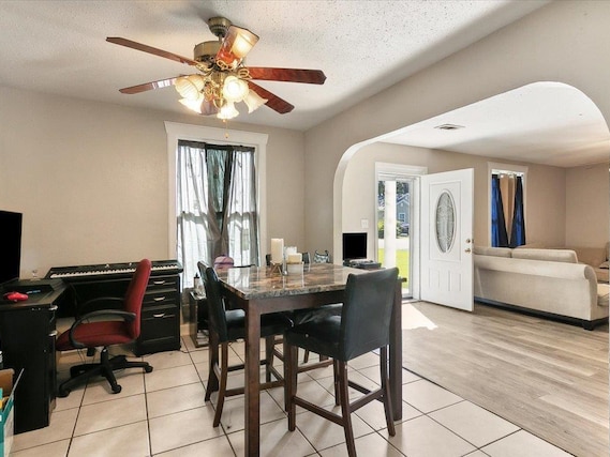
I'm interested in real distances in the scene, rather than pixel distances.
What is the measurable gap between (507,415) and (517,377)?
71 cm

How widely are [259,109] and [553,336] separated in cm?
432

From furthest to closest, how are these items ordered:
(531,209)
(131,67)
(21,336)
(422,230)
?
1. (531,209)
2. (422,230)
3. (131,67)
4. (21,336)

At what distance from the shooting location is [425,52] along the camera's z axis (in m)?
2.57

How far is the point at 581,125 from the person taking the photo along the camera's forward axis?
173 inches

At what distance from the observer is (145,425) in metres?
2.31

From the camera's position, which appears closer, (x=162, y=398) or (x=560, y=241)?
(x=162, y=398)

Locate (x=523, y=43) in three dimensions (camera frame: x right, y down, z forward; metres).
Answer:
(1.36, -1.15, 2.09)

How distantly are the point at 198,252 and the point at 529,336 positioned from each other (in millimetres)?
4093

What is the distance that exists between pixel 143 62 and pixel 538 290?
17.4ft

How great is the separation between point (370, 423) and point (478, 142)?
4.63 meters

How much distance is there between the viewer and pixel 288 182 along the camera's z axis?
4859 millimetres

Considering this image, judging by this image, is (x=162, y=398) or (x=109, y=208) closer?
(x=162, y=398)

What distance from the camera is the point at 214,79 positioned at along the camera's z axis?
2181 mm

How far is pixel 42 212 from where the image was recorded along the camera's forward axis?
3585 mm

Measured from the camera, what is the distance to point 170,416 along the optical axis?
7.88 feet

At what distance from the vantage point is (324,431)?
7.21 ft

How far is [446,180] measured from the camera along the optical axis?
5.29m

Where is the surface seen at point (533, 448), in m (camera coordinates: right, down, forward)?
(1.34, 1.30, 1.96)

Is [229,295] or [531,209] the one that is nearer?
[229,295]

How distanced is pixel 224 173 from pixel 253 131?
70 centimetres

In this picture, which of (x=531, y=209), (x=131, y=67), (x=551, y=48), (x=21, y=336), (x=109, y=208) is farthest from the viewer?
(x=531, y=209)

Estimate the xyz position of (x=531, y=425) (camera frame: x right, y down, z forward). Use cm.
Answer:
(148, 129, 219)
